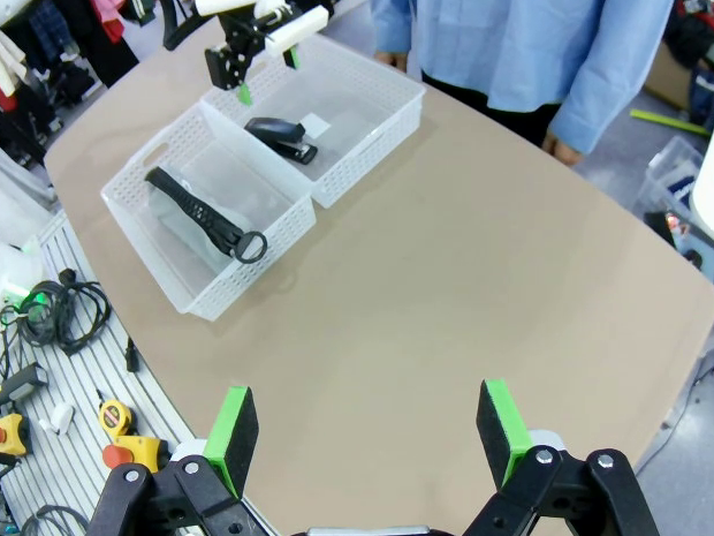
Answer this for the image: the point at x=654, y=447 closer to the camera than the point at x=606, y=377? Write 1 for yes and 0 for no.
0

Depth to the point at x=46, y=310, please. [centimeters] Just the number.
72.6

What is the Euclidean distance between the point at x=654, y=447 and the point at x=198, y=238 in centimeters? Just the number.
149.8

